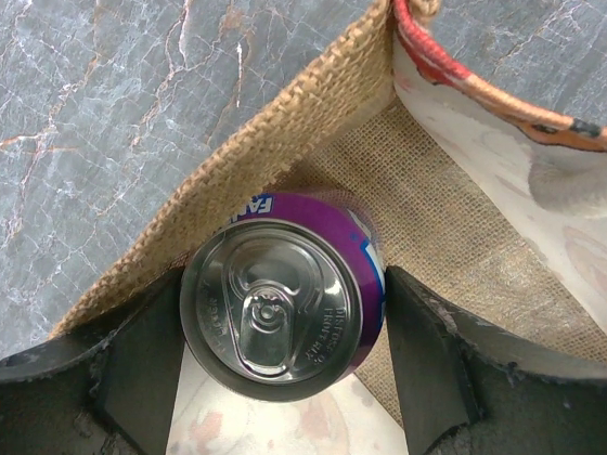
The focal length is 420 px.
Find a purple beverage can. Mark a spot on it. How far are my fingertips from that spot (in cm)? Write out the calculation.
Where the fingertips would meet: at (286, 272), depth ≈ 14.9 cm
Purple beverage can: at (283, 288), depth ≈ 12.1 cm
Forward = object depth - fingertip depth = 12.1 - 14.9 = -2.8 cm
Right of the fingertips ≈ -0.1 cm
Down from the fingertips ≈ 0.1 cm
Straight-line distance = √(forward² + right² + down²) = √((-2.8)² + (-0.1)² + 0.1²) = 2.8 cm
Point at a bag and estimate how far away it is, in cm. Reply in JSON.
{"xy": [495, 202], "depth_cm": 19.9}
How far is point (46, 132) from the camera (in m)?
0.257
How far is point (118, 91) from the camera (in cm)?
24.3
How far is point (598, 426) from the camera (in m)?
0.047
